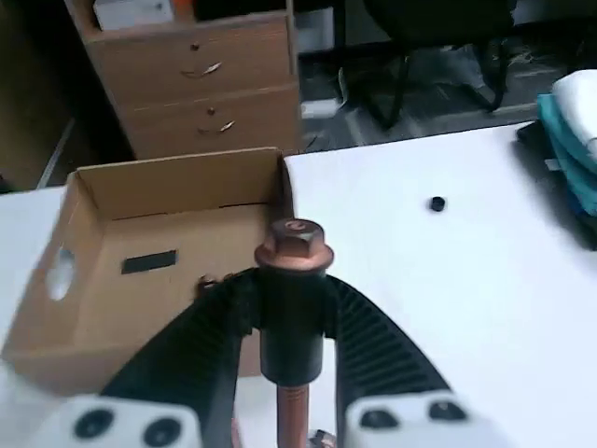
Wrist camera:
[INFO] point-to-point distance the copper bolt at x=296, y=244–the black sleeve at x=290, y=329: 1.1 inches
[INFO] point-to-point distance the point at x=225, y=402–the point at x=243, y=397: 8.4 inches
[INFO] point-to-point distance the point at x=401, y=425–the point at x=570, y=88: 17.0 inches
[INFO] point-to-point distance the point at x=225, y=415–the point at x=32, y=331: 10.3 inches
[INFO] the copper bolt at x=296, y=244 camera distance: 4.7 inches
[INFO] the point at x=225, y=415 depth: 3.6 inches
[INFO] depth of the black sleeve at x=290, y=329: 5.0 inches
